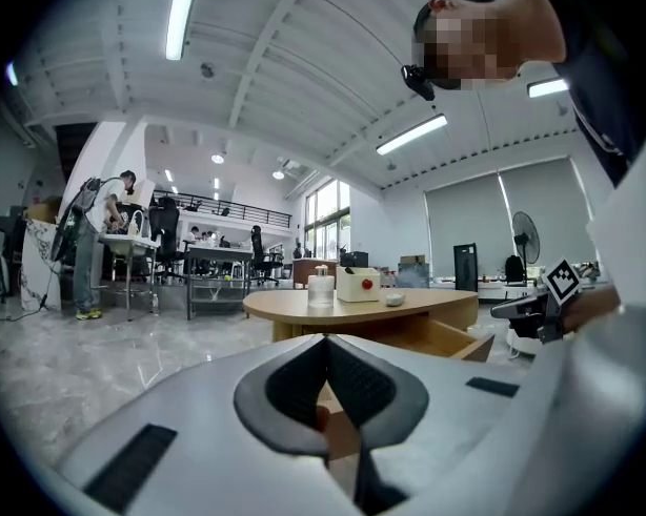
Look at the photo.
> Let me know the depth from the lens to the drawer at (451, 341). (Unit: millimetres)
297 mm
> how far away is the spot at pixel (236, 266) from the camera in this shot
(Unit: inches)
163.5 in
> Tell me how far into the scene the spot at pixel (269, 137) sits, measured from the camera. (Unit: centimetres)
225.0 cm
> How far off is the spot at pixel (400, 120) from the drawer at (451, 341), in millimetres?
2793 mm
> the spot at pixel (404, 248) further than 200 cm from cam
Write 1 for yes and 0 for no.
1
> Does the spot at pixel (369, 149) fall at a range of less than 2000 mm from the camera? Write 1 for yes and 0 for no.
0
